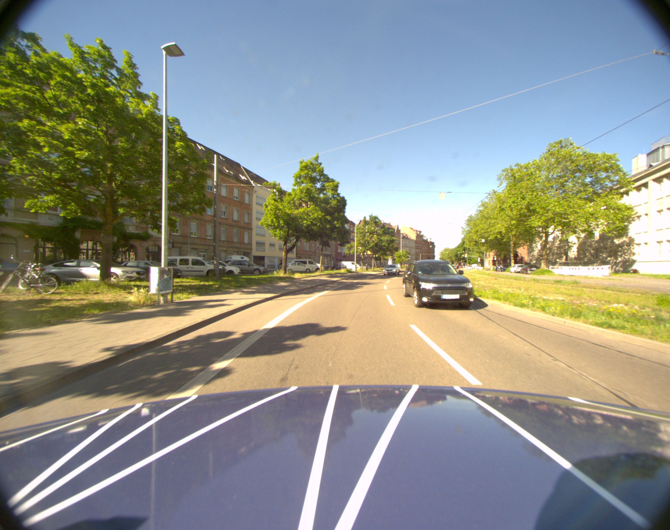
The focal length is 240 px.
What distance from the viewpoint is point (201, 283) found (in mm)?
14889

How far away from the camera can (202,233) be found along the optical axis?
32141 millimetres

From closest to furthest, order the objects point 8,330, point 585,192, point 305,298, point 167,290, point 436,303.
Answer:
point 8,330 → point 167,290 → point 436,303 → point 305,298 → point 585,192

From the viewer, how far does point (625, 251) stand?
31942 mm

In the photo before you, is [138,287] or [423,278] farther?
[138,287]

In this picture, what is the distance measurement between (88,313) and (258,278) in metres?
13.3

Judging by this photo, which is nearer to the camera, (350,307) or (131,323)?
(131,323)

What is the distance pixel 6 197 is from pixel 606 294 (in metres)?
22.8

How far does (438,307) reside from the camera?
8.59 metres

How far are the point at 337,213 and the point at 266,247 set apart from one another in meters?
22.4

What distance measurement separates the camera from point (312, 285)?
1846 cm

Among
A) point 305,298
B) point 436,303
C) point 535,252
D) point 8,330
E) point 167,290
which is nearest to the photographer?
point 8,330

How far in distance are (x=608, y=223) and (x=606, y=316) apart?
31928 millimetres

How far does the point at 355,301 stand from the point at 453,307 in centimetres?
396

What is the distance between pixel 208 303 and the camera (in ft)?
29.5

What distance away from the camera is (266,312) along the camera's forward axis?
834 cm

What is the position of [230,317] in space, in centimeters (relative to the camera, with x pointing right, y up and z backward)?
(-333, -155, -738)

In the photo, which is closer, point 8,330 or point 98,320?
point 8,330

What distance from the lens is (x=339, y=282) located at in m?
22.5

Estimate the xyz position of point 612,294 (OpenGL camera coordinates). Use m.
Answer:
(12.70, -1.21, -10.83)

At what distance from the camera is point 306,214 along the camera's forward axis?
69.5ft

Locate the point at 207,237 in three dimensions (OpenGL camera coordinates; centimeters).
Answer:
(-1803, 418, -3287)

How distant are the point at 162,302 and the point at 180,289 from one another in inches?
200
